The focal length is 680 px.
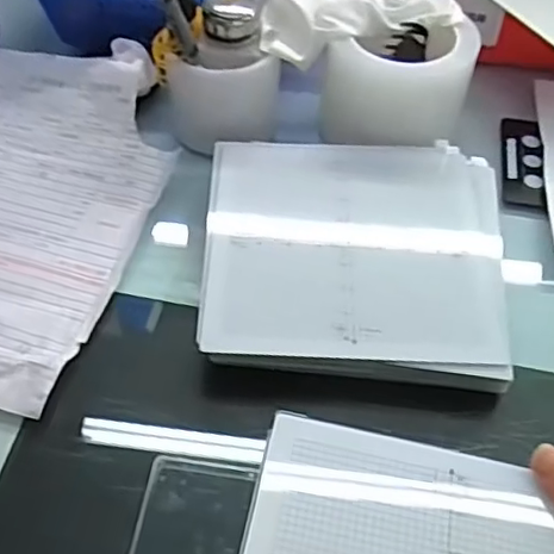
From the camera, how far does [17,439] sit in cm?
39.1

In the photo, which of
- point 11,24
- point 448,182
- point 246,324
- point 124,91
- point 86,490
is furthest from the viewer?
point 11,24

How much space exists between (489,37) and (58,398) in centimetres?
47.5

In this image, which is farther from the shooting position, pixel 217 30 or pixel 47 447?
pixel 217 30

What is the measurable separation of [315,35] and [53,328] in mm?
281

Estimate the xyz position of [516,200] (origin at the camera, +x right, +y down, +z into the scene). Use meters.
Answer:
(0.184, -0.059, 0.527)

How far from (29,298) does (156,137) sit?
19.1 centimetres

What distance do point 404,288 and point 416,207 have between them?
7.8 centimetres

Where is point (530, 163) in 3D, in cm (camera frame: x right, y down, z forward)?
(20.1, -9.0, 54.3)

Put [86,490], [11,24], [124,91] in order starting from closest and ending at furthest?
[86,490]
[124,91]
[11,24]

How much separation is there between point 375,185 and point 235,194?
10.1 cm

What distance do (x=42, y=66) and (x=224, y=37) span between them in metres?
0.174

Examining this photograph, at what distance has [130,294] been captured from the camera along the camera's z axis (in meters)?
0.450

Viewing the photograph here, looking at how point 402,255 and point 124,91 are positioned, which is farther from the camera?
point 124,91

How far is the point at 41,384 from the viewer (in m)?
0.400

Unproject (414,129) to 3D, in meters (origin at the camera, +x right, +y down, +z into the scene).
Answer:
(0.106, -0.115, 0.532)

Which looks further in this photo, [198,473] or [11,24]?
[11,24]

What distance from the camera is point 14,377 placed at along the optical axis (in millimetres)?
404

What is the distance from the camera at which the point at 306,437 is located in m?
0.345

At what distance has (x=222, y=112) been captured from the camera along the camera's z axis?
524mm

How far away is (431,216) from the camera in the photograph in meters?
0.473

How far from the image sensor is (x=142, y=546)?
0.352m

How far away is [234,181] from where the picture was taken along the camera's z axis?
0.488 meters
